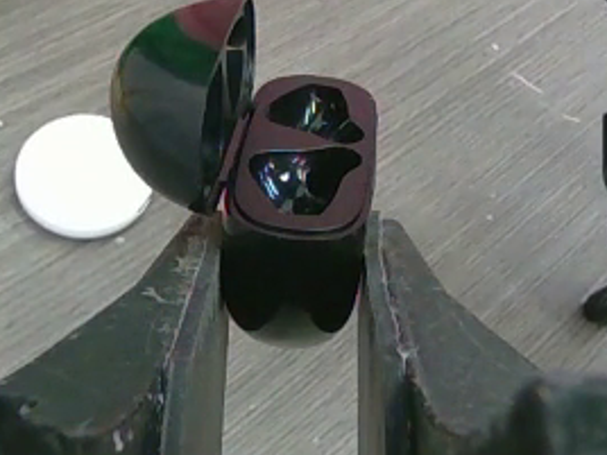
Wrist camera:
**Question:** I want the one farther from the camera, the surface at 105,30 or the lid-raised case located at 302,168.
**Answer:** The surface at 105,30.

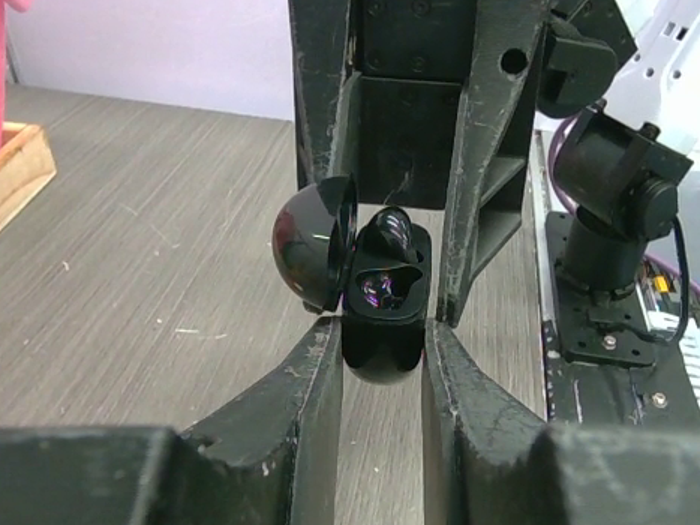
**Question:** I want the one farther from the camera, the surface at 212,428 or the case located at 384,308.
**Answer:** The case located at 384,308.

